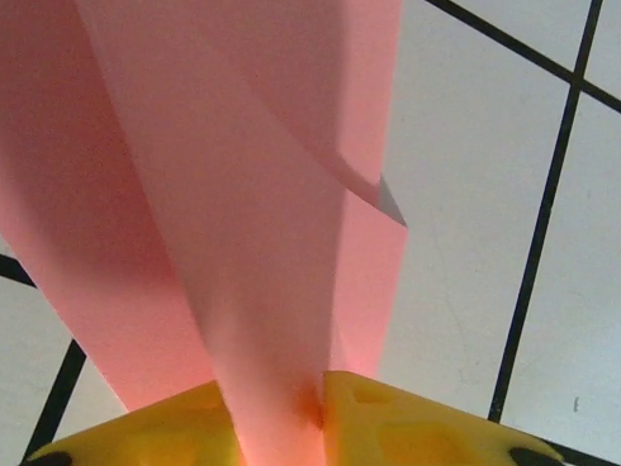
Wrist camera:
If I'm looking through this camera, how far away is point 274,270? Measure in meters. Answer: 0.105
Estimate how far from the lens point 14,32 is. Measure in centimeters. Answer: 9.1
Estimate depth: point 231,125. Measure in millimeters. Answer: 104
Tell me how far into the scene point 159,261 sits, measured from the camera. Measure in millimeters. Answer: 98
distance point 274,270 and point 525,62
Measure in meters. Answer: 0.094
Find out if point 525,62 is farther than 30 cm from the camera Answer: No.
